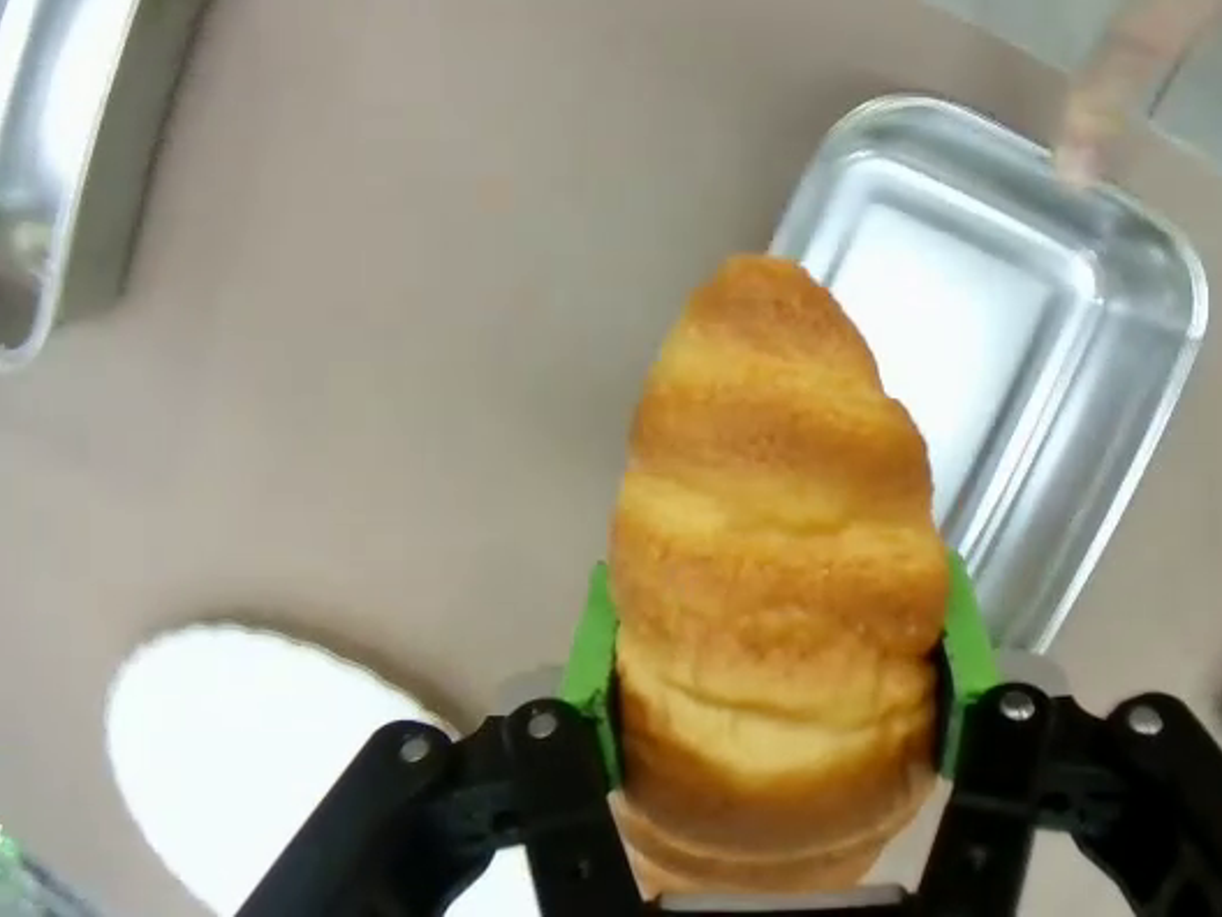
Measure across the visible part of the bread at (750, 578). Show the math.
Real size ≈ 5.0 cm
Endpoints: (606, 565), (950, 597)
Size in the image = √((950 − 606)² + (597 − 565)²) = 345 px
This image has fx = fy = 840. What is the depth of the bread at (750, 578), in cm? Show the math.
Depth = focal length × real size / size in the image = 840 × 5.0 / 345 = 12.2 cm
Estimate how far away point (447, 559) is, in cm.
28.7
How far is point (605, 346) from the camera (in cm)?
27.2
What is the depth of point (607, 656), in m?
0.12
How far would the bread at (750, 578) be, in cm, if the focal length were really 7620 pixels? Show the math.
Depth = focal length × real size / size in the image = 7620 × 5.0 / 345 = 110.4 cm
